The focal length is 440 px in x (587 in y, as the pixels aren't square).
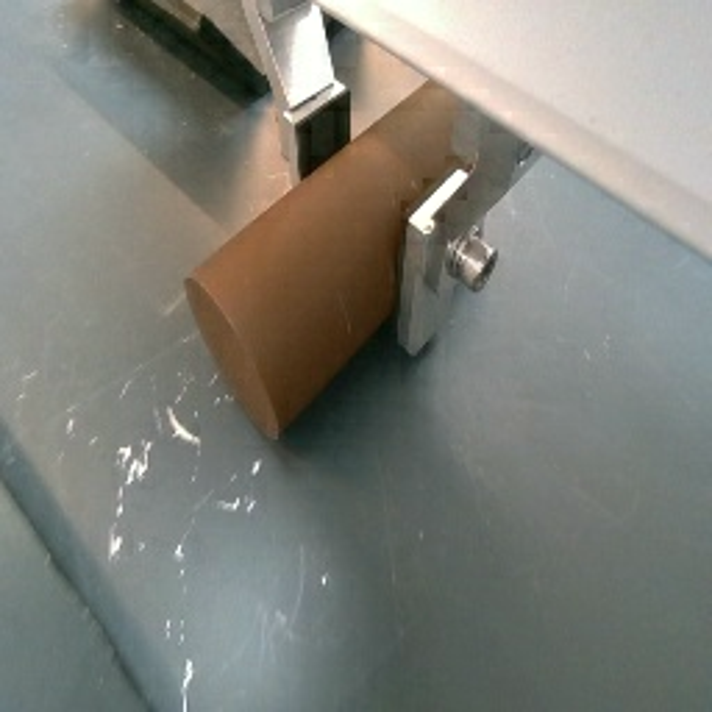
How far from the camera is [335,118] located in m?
0.133

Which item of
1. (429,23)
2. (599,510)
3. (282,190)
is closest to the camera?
(429,23)

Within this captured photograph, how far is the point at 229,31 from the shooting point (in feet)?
0.684

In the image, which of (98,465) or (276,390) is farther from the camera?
(98,465)

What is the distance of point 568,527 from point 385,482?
5.3 cm

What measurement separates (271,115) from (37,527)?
5.87 inches

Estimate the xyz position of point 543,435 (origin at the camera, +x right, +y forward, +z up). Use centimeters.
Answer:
(6.1, 13.6, -1.9)

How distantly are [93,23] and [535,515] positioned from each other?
26.6 centimetres

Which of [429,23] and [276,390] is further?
[276,390]

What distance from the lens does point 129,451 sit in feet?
0.425

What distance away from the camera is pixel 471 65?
69 millimetres

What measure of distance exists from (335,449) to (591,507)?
0.251 feet

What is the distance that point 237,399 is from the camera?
0.134 m

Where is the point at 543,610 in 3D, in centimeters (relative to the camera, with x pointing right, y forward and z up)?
(5.2, 11.5, -5.1)

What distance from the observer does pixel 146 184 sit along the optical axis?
176 millimetres

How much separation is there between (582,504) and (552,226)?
8.6cm

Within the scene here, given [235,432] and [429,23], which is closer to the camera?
[429,23]

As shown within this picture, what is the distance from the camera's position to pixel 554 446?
0.134 m

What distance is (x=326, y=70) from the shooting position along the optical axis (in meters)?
0.128

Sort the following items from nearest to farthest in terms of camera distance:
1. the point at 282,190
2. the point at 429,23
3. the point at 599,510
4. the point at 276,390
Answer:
the point at 429,23 → the point at 276,390 → the point at 599,510 → the point at 282,190

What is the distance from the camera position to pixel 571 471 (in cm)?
13.1

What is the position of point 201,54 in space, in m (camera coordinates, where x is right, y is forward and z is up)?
(-0.071, 0.209, 0.110)

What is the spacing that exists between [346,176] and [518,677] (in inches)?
4.19
